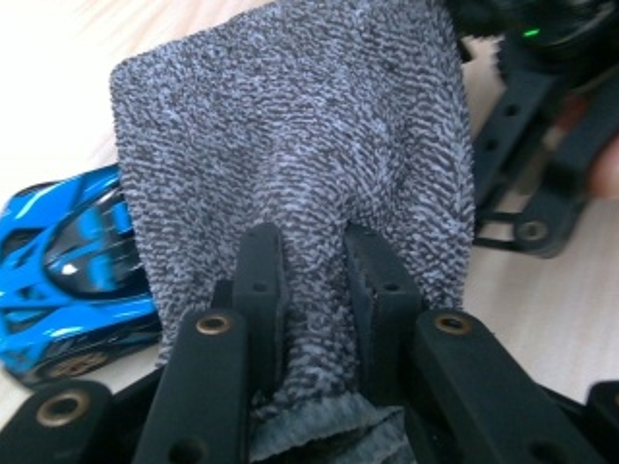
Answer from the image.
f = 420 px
[request] Distance of pixel <455, 298> from the lens?
[reply] Roughly 0.099 m.
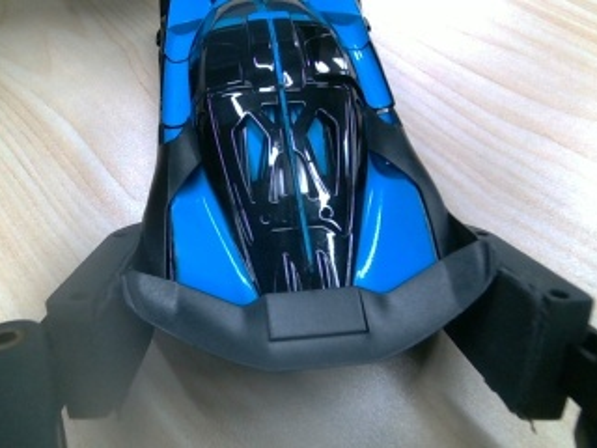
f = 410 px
[request] Distance of pixel <424, 260> from the lens?
[reply] Roughly 0.080 m.
